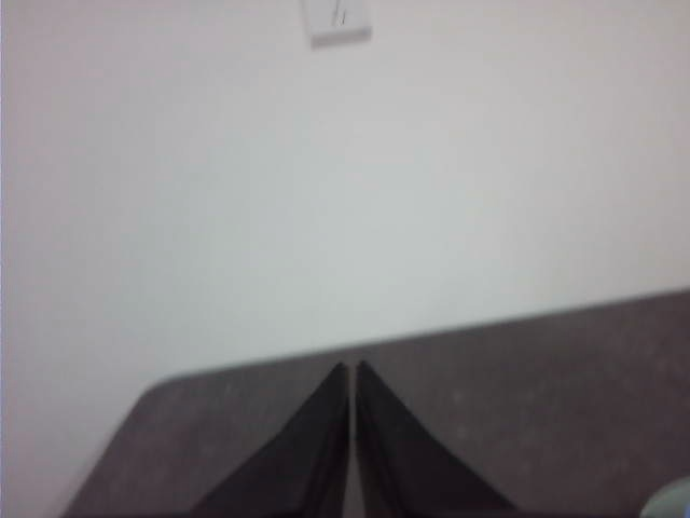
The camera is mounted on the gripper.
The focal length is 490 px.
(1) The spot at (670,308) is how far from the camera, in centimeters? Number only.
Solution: 76.5
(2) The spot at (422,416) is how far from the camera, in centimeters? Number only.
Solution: 58.3
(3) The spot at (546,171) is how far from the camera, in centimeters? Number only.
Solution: 74.1
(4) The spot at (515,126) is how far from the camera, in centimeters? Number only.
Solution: 72.4
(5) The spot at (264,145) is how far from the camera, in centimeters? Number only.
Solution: 70.1
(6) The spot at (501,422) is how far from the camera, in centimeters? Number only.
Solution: 55.1
